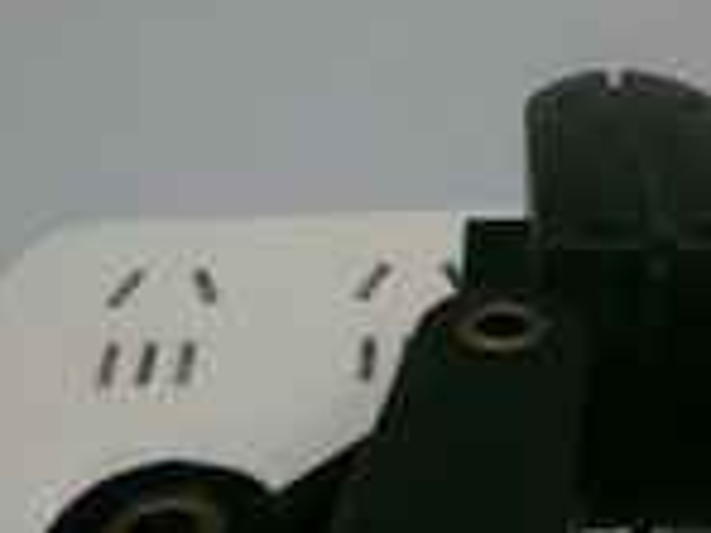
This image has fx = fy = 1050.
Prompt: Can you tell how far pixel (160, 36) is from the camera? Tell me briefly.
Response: The camera sees pixel (160, 36) at a depth of 10.6 inches.

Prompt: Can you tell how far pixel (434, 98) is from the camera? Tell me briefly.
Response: The camera sees pixel (434, 98) at a depth of 9.3 inches.

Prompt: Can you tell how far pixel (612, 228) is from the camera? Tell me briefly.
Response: The camera sees pixel (612, 228) at a depth of 3.2 inches.

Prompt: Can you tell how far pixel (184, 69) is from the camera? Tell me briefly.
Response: The camera sees pixel (184, 69) at a depth of 10.3 inches.

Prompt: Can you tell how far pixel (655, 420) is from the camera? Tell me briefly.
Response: The camera sees pixel (655, 420) at a depth of 3.3 inches.

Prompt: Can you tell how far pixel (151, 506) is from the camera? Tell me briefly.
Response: The camera sees pixel (151, 506) at a depth of 2.7 inches.

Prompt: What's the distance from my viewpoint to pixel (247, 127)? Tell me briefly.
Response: In this image, the depth of pixel (247, 127) is roughly 9.6 inches.

